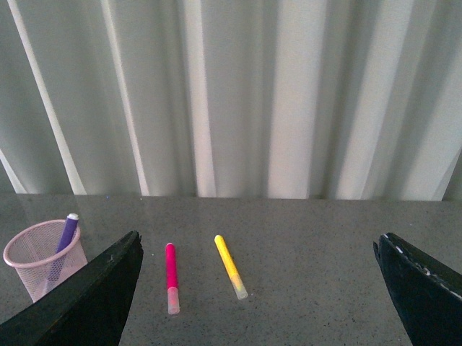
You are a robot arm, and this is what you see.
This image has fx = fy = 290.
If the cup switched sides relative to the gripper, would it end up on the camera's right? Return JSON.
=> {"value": "yes"}
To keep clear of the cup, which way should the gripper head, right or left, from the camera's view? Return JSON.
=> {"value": "right"}
